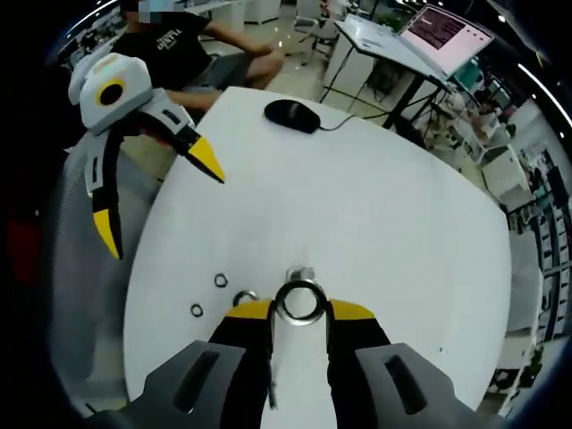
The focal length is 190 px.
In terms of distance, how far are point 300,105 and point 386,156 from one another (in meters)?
0.204

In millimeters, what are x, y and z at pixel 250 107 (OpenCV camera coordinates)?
(-87, -227, 335)

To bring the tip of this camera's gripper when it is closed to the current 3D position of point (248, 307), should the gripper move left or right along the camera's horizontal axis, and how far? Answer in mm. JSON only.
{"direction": "left", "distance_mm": 27}

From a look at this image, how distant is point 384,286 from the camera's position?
26.1 centimetres

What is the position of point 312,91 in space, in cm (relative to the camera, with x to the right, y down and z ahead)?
(18.7, -125.1, 156.6)

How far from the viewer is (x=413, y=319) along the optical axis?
0.249 metres

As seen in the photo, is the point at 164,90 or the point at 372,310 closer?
the point at 164,90

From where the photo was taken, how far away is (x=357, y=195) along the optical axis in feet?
1.000

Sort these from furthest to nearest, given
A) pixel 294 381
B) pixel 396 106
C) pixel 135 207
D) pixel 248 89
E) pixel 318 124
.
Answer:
1. pixel 396 106
2. pixel 248 89
3. pixel 318 124
4. pixel 135 207
5. pixel 294 381

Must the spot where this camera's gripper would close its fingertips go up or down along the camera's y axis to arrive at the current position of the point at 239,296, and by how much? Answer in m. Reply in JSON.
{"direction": "down", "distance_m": 0.039}

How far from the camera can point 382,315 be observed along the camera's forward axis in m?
0.245

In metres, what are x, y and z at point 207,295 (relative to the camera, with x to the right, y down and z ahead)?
(-0.113, 0.102, 0.218)

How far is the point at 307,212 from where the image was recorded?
0.917 feet

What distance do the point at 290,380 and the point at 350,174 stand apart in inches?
13.52

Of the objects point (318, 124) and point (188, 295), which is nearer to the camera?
point (188, 295)

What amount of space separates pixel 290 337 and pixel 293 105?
1.271 feet

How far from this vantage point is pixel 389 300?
10.01 inches

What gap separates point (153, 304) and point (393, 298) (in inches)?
14.46

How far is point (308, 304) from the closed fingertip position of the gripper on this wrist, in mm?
125

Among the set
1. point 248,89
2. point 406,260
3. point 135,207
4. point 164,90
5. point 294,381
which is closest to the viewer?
point 164,90

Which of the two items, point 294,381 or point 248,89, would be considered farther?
point 248,89

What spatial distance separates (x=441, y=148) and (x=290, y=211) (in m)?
2.172

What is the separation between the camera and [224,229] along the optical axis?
25.0cm

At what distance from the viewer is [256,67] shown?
0.750 meters

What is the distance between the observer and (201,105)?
21.51 inches

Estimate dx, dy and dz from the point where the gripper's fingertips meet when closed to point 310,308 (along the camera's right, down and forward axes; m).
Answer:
(0.019, 0.060, 0.110)

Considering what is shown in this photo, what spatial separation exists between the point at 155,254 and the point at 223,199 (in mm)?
134
